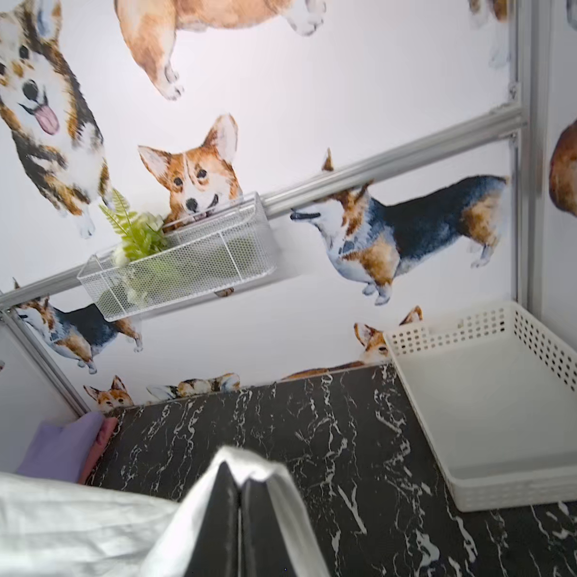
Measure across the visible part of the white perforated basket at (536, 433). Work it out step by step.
True size ≈ 32.8 cm
Edge pixels: (515, 303), (562, 500)
Apparent size = √((562 - 515)² + (500 - 303)²) = 203 px
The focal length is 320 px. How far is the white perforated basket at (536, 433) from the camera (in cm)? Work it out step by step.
Depth = focal length × true size / apparent size = 320 × 32.8 / 203 = 51.7 cm
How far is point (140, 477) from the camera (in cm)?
74.5
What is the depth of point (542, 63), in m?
0.452
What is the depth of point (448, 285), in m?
0.663
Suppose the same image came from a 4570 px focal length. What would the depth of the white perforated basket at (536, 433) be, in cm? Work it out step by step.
Depth = focal length × true size / apparent size = 4570 × 32.8 / 203 = 738.4 cm
